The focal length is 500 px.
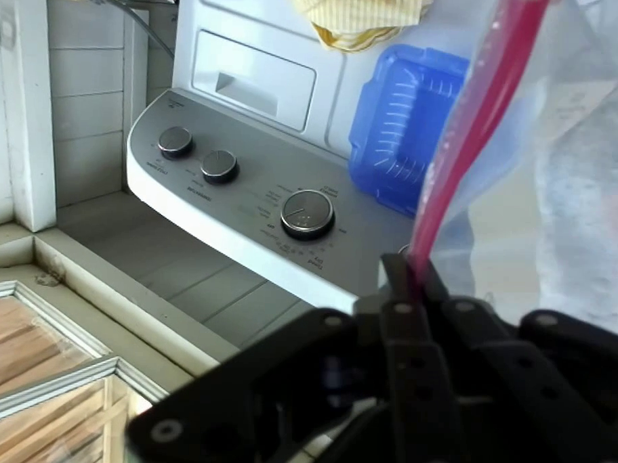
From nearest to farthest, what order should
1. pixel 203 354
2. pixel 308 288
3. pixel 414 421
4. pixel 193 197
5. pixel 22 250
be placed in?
1. pixel 414 421
2. pixel 308 288
3. pixel 193 197
4. pixel 203 354
5. pixel 22 250

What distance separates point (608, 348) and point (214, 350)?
0.687m

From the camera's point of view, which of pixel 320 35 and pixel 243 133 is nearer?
pixel 320 35

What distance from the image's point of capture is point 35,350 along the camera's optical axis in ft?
2.715

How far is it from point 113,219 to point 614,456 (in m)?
1.070

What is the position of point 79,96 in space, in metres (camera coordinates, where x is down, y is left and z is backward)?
(-0.244, 0.413, -0.901)

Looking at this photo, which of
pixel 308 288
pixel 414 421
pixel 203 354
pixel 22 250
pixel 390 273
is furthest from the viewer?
pixel 22 250

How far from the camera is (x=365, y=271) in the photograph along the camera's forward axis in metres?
0.590

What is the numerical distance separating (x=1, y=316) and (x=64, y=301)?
90 millimetres

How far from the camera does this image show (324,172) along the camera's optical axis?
68.8 centimetres

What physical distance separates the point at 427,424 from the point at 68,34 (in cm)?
93.8

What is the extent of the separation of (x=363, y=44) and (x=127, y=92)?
56.2cm

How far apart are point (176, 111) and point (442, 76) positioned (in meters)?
0.410

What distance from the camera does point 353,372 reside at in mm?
122

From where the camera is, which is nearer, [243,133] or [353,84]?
[353,84]

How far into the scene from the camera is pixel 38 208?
0.885 m

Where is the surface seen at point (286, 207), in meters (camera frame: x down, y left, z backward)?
(-0.031, 0.028, -0.634)

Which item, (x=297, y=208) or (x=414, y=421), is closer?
(x=414, y=421)

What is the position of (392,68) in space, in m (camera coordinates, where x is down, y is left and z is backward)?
(-0.195, -0.100, -0.595)

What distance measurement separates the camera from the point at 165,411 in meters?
0.090

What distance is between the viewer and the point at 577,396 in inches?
3.46

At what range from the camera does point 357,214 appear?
63.8 cm

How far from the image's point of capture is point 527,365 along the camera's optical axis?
96 millimetres
